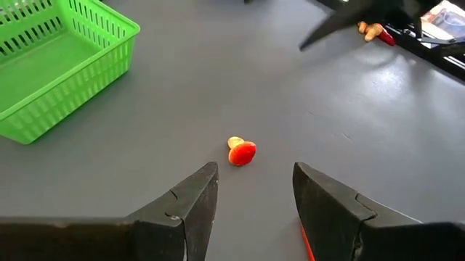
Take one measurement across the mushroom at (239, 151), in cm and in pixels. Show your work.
Actual size ~ 2.5 cm
Edge pixels: (229, 151), (255, 151)
Size in the image = 255 - 229 = 26 px
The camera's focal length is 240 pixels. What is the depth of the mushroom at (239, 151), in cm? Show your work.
Depth = focal length * actual size / size in the image = 240 * 2.5 / 26 = 23.1 cm
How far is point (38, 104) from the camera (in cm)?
17.8
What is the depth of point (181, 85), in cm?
27.9
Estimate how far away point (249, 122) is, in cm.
27.7
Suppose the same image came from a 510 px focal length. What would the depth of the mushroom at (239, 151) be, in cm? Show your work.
Depth = focal length * actual size / size in the image = 510 * 2.5 / 26 = 49.0 cm
